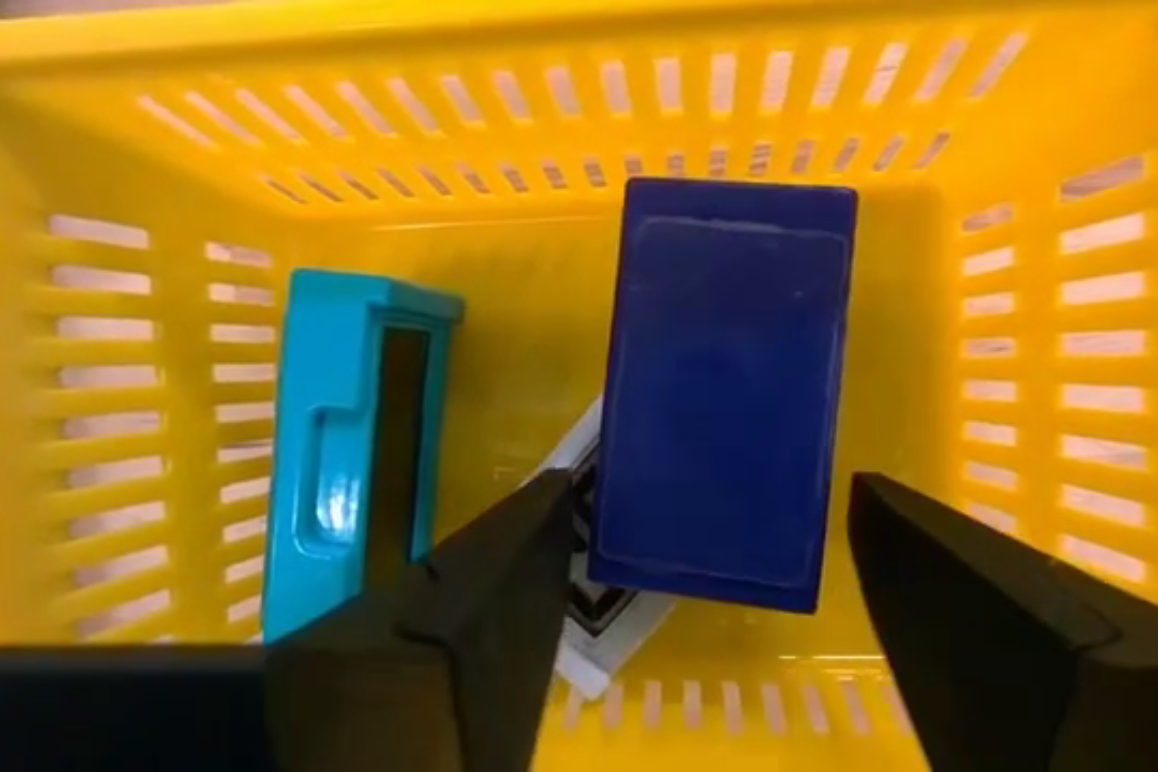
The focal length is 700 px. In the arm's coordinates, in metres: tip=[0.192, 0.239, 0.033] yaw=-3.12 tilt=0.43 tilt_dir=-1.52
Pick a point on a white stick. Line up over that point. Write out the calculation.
White stick: at (597, 612)
Going straight down, the gripper lands at: (710, 513)
Gap right in the picture ~ -0.018 m
Gap up in the picture ~ -0.018 m
Picture right, in the arm's axes = (cos(yaw), sin(yaw)) = (cos(-3.12), sin(-3.12)) = (-1.000, -0.022)
Picture up, in the arm's axes = (-sin(yaw), cos(yaw)) = (0.022, -1.000)
Move = gap right * picture right + gap up * picture up = -0.018 * (-1.000, -0.022) + (-0.018) * (0.022, -1.000) = (0.018, 0.018) m
Target = tip + move = (0.192, 0.239) + (0.018, 0.018) = (0.210, 0.257) m
Length of the move = sqrt(0.018**2 + 0.018**2) = 0.025 m
Already lined up (within 0.02 m)? 0.025 >= 0.02, so no
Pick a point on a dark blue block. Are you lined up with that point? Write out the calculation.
Dark blue block: at (721, 387)
Going straight down, the gripper lands at: (710, 513)
Gap right in the picture ~ 0.000 m
Gap up in the picture ~ 0.018 m
Picture right, in the arm's axes = (cos(yaw), sin(yaw)) = (cos(-3.12), sin(-3.12)) = (-1.000, -0.022)
Picture up, in the arm's axes = (-sin(yaw), cos(yaw)) = (0.022, -1.000)
Move = gap right * picture right + gap up * picture up = 0.000 * (-1.000, -0.022) + 0.018 * (0.022, -1.000) = (0.000, -0.018) m
Target = tip + move = (0.192, 0.239) + (0.000, -0.018) = (0.192, 0.221) m
Length of the move = sqrt(0.000**2 + (-0.018)**2) = 0.018 m
Lined up (within 0.02 m)? 0.018 < 0.02, so yes
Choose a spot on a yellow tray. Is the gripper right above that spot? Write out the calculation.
Yellow tray: at (1156, 322)
Going straight down, the gripper lands at: (710, 513)
Gap right in the picture ~ 0.052 m
Gap up in the picture ~ 0.025 m
Picture right, in the arm's axes = (cos(yaw), sin(yaw)) = (cos(-3.12), sin(-3.12)) = (-1.000, -0.022)
Picture up, in the arm's axes = (-sin(yaw), cos(yaw)) = (0.022, -1.000)
Move = gap right * picture right + gap up * picture up = 0.052 * (-1.000, -0.022) + 0.025 * (0.022, -1.000) = (-0.051, -0.026) m
Target = tip + move = (0.192, 0.239) + (-0.051, -0.026) = (0.141, 0.213) m
Length of the move = sqrt((-0.051)**2 + (-0.026)**2) = 0.057 m
Lined up (within 0.02 m)? 0.057 >= 0.02, so no
